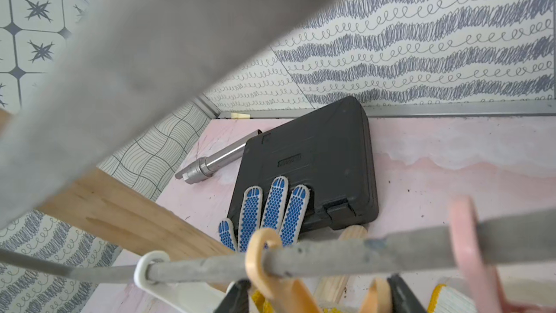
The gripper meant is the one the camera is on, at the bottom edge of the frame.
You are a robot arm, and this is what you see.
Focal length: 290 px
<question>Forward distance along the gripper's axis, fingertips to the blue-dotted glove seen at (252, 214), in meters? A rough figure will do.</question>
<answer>0.26 meters</answer>
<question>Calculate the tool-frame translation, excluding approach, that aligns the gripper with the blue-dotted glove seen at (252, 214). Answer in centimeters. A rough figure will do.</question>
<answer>left by 9 centimeters, down by 20 centimeters</answer>
